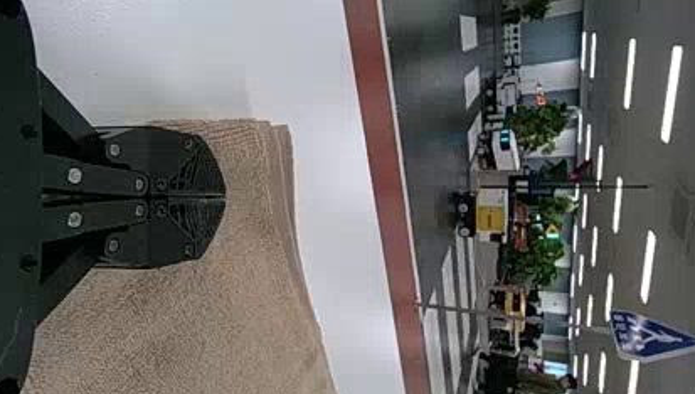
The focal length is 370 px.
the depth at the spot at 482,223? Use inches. The camera is 201.3 inches from the spot at 482,223.
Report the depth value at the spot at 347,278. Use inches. 15.2 inches.
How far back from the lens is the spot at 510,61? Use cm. Roughly 1261.2 centimeters.
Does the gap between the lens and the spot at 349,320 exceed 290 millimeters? yes
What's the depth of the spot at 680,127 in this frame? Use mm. Approximately 4573 millimeters.
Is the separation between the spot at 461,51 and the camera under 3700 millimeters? no
